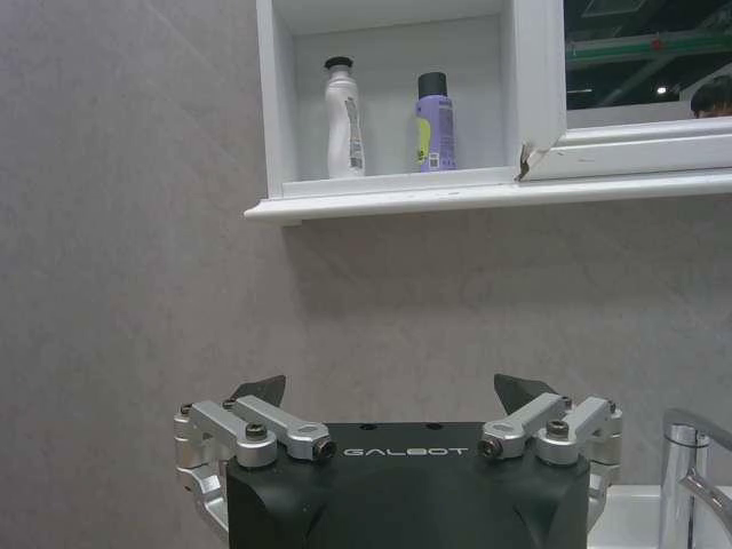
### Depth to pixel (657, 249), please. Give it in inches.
17 inches

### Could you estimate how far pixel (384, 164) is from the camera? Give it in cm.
45 centimetres

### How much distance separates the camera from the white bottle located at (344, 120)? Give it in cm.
40 centimetres

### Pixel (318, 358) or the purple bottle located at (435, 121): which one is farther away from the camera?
Pixel (318, 358)

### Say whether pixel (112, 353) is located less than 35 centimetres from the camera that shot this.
No

